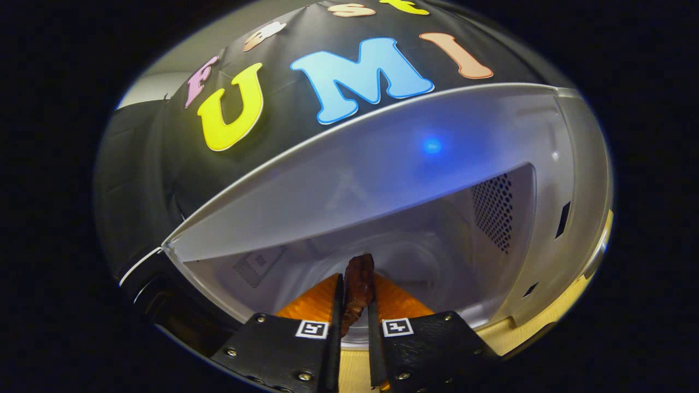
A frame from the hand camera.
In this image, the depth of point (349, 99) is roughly 38.0 centimeters.
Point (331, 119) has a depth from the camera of 40.0 centimeters.
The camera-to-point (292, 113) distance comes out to 39.5 centimeters.
